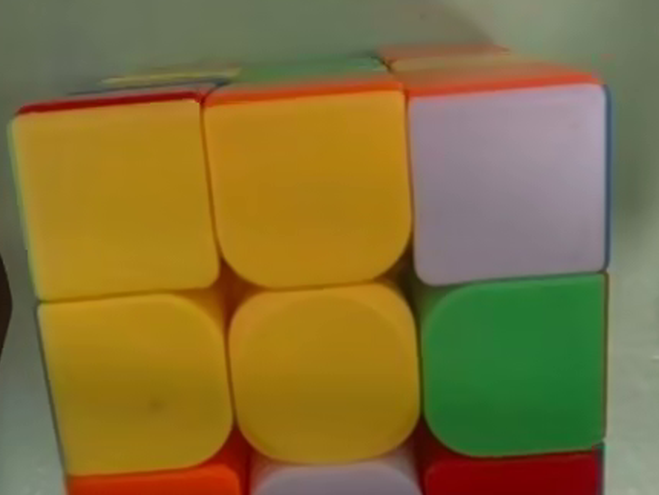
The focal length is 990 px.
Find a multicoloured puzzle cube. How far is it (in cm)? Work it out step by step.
Position in the image: (321, 224)
Edge pixels: (44, 348), (605, 318)
Span in the image = √((605 − 44)² + (348 − 318)²) = 562 px
True span ≈ 5.5 cm
Depth = focal length × true span / span in the image = 990 × 5.5 / 562 = 9.7 cm
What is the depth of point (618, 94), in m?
0.145
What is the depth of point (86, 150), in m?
0.092
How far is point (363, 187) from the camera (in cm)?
9.3
